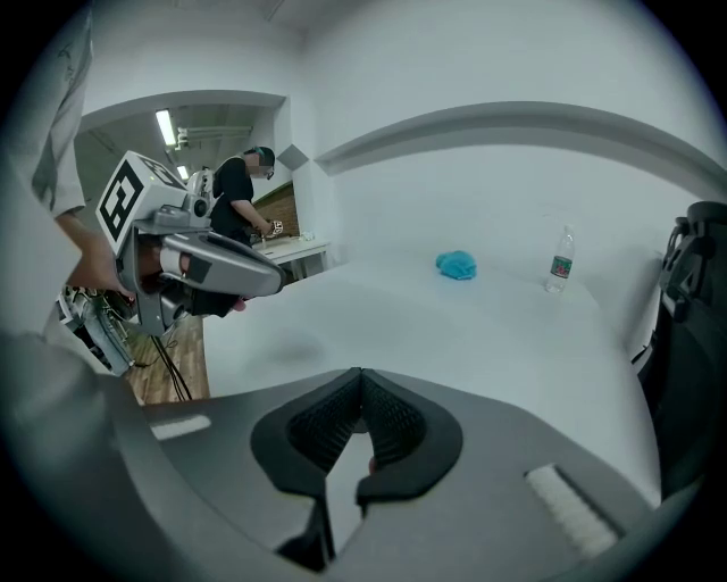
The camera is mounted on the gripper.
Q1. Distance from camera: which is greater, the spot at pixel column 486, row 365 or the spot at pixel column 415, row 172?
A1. The spot at pixel column 415, row 172 is farther.

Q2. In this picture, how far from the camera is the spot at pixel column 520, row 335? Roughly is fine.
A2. The camera is 0.28 meters from the spot at pixel column 520, row 335.

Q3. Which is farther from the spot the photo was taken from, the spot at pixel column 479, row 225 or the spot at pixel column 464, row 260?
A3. the spot at pixel column 479, row 225

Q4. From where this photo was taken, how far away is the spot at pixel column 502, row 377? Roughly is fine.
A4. Depth: 0.21 meters.

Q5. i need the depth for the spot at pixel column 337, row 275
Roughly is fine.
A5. It's roughly 0.67 meters from the lens.

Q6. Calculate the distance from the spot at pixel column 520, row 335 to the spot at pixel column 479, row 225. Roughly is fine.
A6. It's about 0.69 meters.

